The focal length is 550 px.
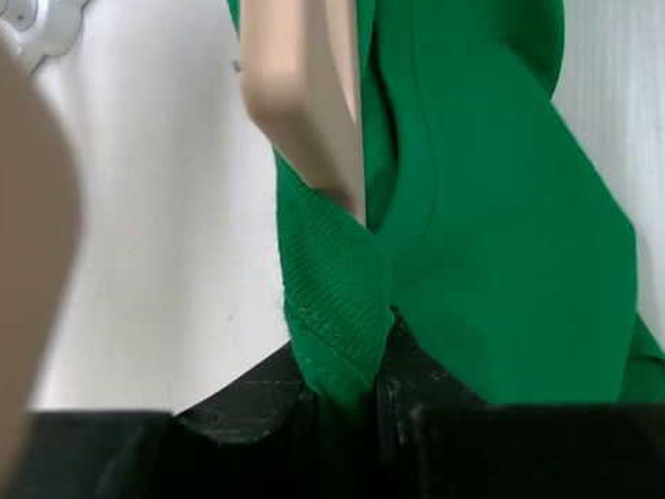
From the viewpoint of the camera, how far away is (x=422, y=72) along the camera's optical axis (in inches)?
10.19

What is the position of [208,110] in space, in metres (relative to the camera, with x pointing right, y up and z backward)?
(-0.085, 0.096, -0.388)

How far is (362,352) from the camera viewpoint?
91mm

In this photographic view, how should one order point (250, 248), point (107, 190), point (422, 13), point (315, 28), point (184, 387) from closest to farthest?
1. point (315, 28)
2. point (422, 13)
3. point (250, 248)
4. point (184, 387)
5. point (107, 190)

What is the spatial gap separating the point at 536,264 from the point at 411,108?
0.319 ft

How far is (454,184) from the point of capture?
25.9cm

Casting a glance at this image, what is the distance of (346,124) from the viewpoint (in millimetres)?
87

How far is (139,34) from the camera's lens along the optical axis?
41.8 centimetres

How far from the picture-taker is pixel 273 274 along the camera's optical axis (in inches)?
14.39

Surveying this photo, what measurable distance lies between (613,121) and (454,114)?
81 mm

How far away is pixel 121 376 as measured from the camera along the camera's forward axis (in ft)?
1.44

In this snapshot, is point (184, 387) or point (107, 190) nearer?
point (184, 387)

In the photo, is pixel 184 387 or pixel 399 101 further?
pixel 184 387

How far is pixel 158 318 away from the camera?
417mm

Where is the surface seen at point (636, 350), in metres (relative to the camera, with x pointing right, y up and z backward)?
(0.149, -0.050, -0.257)

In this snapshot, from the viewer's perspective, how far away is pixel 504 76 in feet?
0.86

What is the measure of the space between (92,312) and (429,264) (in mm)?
308

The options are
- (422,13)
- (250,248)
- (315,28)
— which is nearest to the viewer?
(315,28)

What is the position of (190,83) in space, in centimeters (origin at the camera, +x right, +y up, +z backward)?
(-9.9, 11.6, -39.5)

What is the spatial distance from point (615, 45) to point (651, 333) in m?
0.14

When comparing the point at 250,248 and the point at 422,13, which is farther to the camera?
the point at 250,248

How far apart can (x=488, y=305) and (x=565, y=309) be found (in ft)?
0.13
